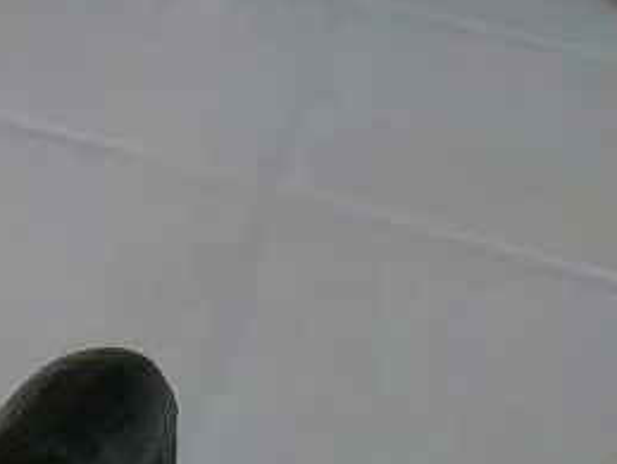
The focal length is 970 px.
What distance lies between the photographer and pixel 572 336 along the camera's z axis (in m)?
0.184

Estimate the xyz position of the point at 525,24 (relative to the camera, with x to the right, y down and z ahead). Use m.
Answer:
(0.066, -0.063, 0.297)

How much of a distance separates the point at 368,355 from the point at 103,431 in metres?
0.097

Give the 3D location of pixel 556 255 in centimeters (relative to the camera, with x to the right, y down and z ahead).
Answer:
(5.4, 0.5, 20.5)

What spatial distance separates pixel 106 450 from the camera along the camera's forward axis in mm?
82

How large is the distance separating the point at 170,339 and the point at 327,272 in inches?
1.42

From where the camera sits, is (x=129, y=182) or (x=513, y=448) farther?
(x=129, y=182)

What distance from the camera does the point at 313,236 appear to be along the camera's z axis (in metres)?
0.203

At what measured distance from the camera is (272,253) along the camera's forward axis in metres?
0.198

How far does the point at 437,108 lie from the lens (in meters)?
0.251

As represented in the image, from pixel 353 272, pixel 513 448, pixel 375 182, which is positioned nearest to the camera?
pixel 513 448

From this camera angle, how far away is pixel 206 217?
0.206 metres

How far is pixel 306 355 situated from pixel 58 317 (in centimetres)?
4.5

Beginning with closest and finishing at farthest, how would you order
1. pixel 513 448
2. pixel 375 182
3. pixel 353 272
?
pixel 513 448, pixel 353 272, pixel 375 182

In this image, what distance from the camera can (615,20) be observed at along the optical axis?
1.008 feet

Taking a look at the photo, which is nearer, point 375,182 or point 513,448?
point 513,448

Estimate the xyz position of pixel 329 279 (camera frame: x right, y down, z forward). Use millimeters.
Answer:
(4, 10, 192)

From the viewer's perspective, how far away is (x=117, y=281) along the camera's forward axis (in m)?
0.187

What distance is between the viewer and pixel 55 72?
0.822ft

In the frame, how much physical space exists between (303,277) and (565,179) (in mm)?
76

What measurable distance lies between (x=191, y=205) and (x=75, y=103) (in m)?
0.049

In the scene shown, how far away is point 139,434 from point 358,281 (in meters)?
0.105
